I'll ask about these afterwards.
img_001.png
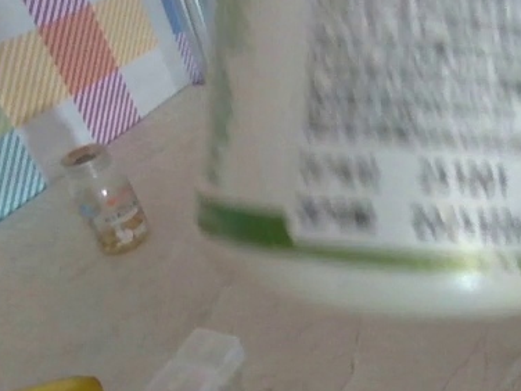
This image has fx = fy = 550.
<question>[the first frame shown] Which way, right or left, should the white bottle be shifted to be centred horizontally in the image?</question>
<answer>left</answer>
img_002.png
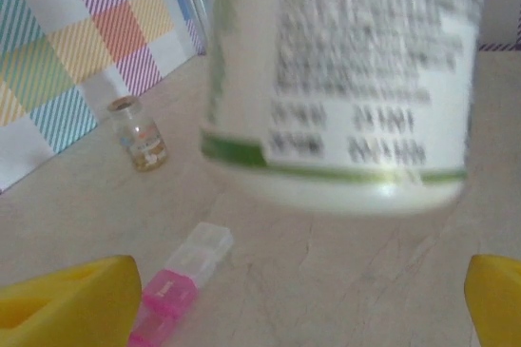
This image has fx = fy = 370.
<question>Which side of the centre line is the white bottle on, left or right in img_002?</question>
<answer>right</answer>
